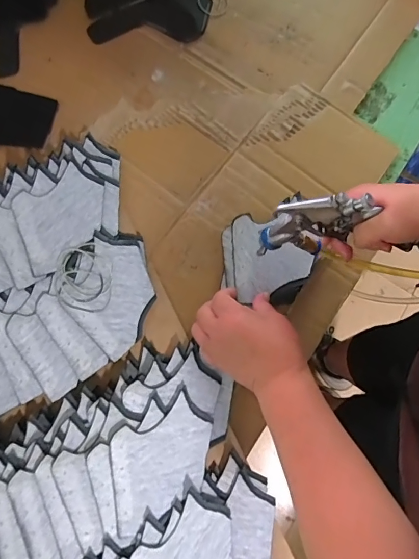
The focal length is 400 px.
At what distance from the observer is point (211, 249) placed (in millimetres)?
517

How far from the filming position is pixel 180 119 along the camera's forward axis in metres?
0.53

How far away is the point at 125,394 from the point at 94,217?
21.2 centimetres

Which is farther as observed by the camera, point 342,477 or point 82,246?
point 82,246

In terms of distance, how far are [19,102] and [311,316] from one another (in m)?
0.50

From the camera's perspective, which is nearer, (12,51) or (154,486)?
(154,486)

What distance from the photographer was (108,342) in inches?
18.82

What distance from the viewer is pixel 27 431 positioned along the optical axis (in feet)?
1.55

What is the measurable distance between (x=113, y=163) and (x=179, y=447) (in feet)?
1.15

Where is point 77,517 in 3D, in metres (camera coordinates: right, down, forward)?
(-0.137, 0.239, 0.456)

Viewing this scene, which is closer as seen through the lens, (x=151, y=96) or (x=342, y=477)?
(x=342, y=477)

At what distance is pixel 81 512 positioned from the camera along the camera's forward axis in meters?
0.46

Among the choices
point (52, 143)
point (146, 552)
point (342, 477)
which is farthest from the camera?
point (52, 143)

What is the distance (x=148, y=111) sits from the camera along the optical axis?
536 mm

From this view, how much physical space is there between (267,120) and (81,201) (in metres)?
0.28

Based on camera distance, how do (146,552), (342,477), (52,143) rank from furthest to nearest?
(52,143)
(146,552)
(342,477)

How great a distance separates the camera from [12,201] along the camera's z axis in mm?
474

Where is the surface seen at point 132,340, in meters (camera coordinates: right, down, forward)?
(-0.090, 0.066, 0.480)

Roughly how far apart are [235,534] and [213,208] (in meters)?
0.37

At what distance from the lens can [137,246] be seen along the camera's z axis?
0.50 m

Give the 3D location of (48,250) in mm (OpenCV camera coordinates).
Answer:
(-192, -39, 475)

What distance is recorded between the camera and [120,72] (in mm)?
541

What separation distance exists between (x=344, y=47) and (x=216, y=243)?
1.219 ft
